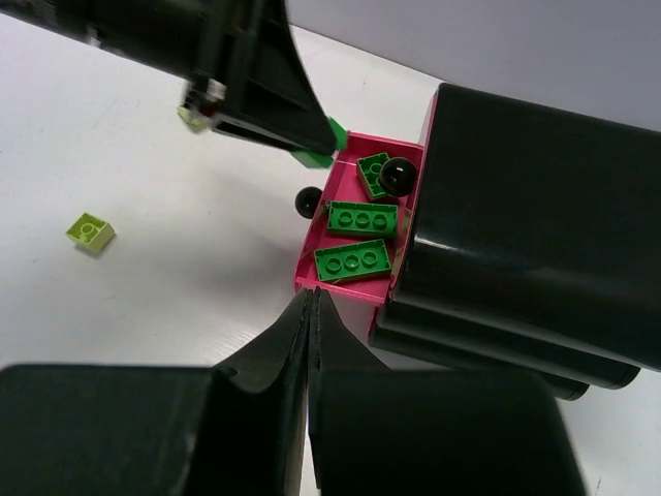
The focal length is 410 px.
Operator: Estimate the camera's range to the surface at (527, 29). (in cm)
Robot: 49.5
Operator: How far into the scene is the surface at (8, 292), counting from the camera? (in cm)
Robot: 40.9
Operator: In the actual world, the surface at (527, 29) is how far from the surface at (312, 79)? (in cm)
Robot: 28.4
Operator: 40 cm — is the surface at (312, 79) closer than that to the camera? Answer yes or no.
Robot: no
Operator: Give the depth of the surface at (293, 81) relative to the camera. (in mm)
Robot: 256
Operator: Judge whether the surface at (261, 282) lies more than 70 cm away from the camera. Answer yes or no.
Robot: no
